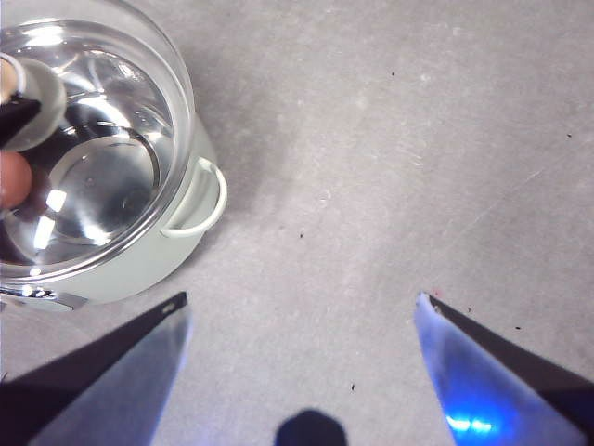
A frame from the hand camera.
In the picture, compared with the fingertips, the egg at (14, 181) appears higher.
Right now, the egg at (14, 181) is 15.0 inches from the gripper tips.
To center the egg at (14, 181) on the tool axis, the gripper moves 10.7 inches to the left and 1.4 inches down.
